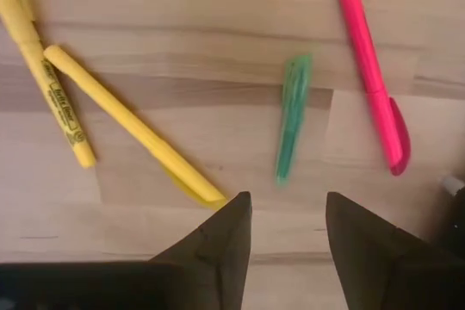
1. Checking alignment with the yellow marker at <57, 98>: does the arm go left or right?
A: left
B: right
A
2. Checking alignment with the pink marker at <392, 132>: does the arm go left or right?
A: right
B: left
A
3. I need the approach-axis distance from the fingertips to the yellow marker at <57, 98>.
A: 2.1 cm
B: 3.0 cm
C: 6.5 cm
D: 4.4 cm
C
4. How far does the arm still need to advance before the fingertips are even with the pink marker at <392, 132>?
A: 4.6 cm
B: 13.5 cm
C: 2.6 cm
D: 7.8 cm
D
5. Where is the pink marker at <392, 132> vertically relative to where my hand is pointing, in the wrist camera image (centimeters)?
0.7 cm up.
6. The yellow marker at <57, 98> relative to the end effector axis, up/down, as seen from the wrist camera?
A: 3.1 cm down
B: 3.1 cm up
B
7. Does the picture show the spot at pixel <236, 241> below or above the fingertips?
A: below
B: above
A
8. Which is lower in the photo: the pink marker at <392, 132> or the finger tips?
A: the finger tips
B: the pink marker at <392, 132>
A
